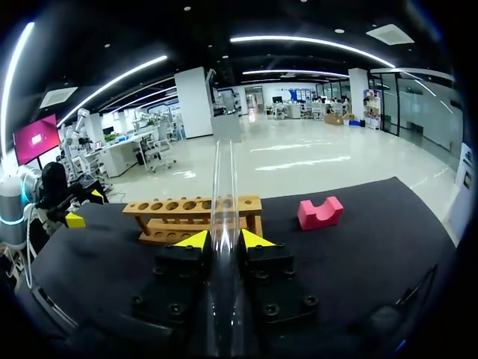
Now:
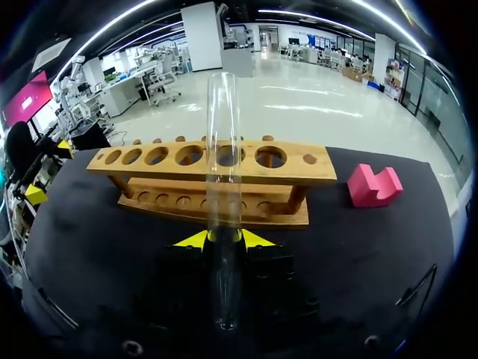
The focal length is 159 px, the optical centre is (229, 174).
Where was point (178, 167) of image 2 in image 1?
[185, 211]
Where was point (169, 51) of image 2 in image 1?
[164, 118]
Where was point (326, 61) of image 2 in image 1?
[308, 113]
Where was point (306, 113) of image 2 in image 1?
[293, 169]
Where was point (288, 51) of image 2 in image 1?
[273, 111]
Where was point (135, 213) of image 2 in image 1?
[152, 245]
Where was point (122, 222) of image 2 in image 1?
[141, 251]
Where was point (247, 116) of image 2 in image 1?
[238, 180]
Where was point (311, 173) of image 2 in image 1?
[247, 208]
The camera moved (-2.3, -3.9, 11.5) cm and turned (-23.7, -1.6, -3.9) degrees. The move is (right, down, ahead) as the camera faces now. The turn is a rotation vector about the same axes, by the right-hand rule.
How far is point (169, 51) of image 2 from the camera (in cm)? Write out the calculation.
In image 1: (164, 118)
Lens distortion: too large to triangulate
Depth ≈ 346.5 cm
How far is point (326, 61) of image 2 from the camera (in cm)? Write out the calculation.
In image 1: (308, 113)
Lens distortion: too large to triangulate
Depth ≈ 399.5 cm
